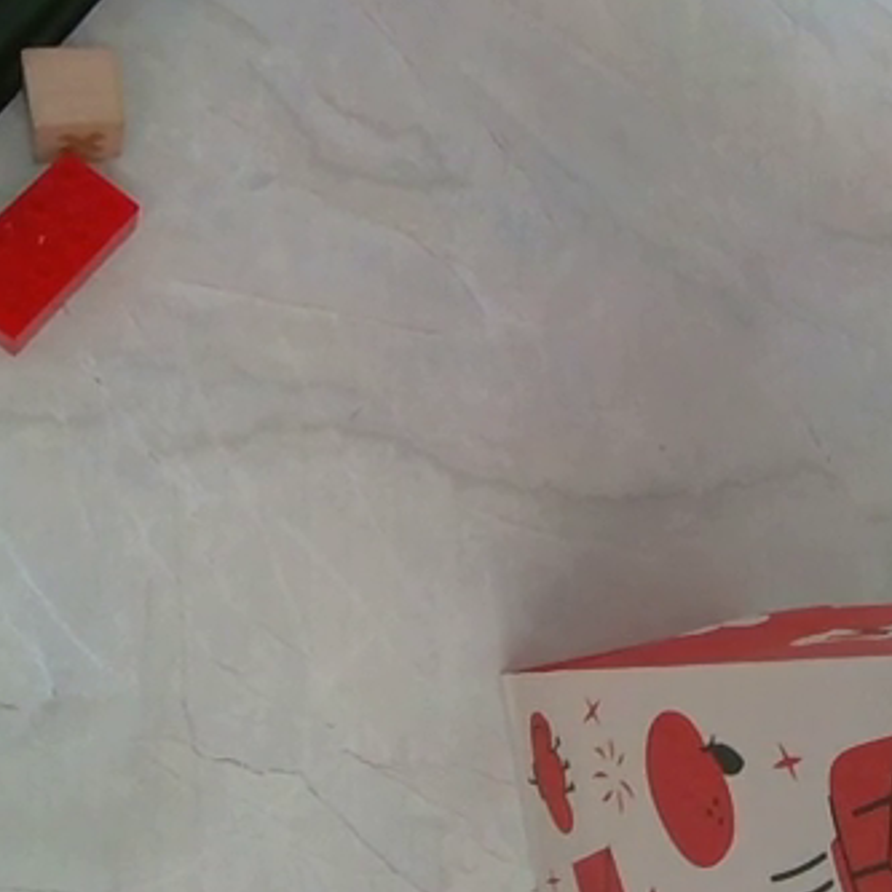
Camera's-eye view: which sideways move, left or right, would risk hitting the small tan cube at <73, 103>? Left.
Dragging the flat red block at <33, 253> to the left in the image: toward the centre or away from the centre? Away from the centre.
